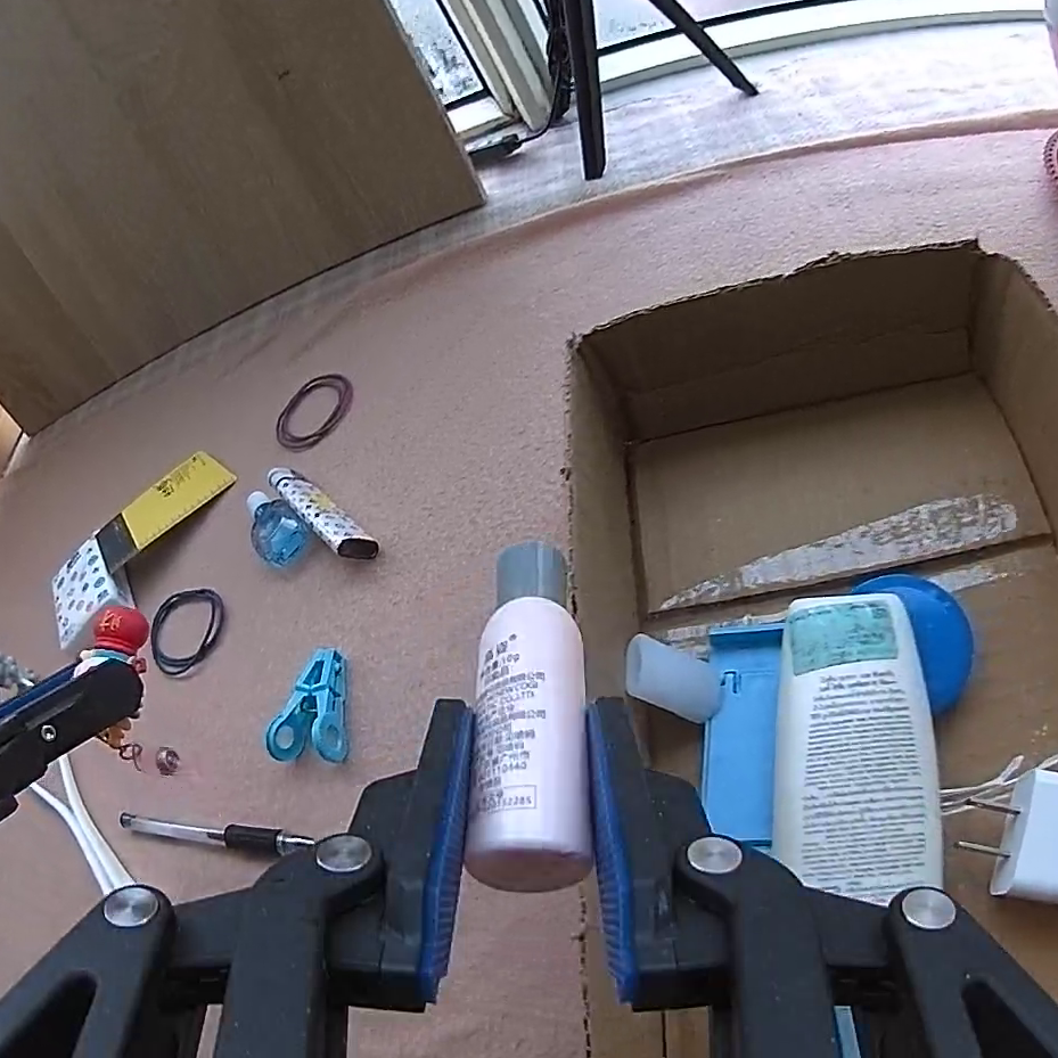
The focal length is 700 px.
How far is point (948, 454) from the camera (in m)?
0.224
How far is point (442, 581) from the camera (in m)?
0.295
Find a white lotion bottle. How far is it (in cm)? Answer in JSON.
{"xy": [861, 740], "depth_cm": 16.2}
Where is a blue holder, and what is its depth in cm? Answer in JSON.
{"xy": [741, 752], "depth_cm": 20.0}
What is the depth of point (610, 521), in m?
0.236
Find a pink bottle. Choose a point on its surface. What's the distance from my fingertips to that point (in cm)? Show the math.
Where the fingertips would meet: at (532, 732), depth ≈ 12.9 cm
Pink bottle: at (531, 729), depth ≈ 10.5 cm
Ahead = object depth - fingertip depth = 10.5 - 12.9 = -2.4 cm
Right of the fingertips ≈ 0.0 cm
Down from the fingertips ≈ -0.7 cm
Straight-line distance = sqrt(ahead^2 + right^2 + down^2) = sqrt((-2.4)^2 + 0.0^2 + (-0.7)^2) = 2.5 cm
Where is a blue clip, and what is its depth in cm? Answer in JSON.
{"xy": [311, 723], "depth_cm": 28.1}
